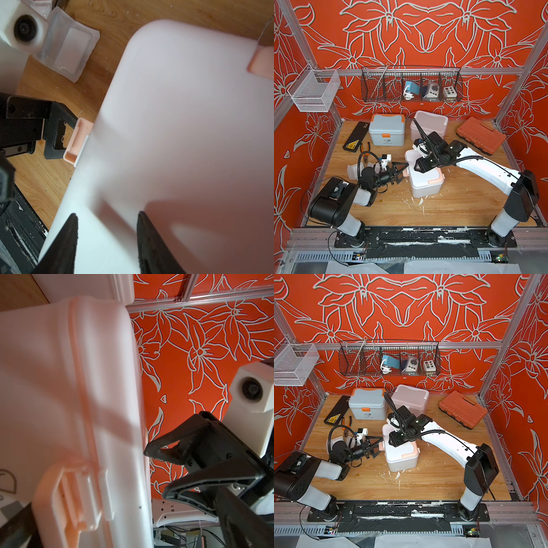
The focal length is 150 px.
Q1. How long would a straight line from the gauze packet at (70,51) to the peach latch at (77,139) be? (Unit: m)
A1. 0.22 meters

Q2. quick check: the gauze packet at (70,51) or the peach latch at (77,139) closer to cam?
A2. the peach latch

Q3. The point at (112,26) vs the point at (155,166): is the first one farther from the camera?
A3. yes

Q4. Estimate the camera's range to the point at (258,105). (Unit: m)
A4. 0.09 meters

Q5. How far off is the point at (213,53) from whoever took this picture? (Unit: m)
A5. 0.09 meters

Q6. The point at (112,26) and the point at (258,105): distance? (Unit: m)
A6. 0.27 meters

